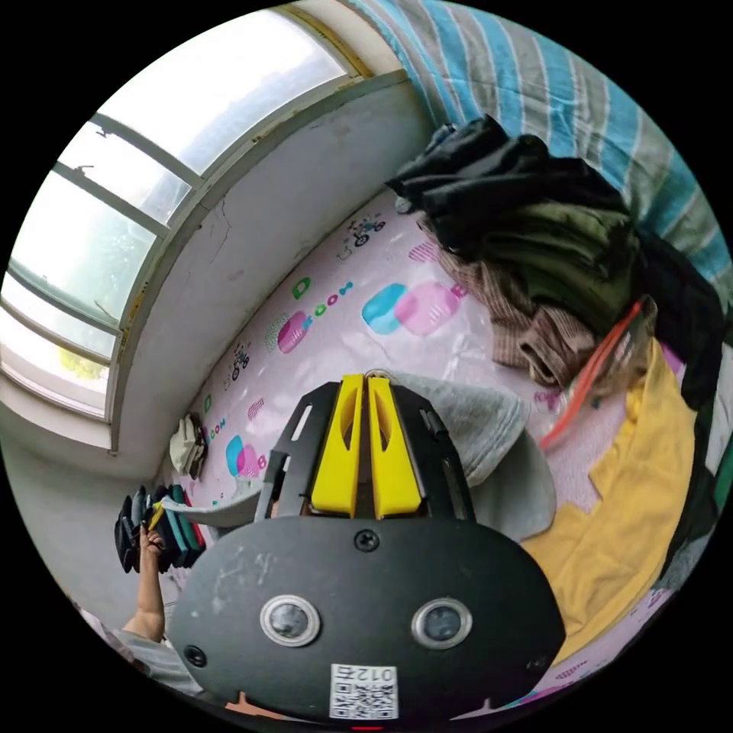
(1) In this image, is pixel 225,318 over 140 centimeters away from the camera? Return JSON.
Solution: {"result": false}
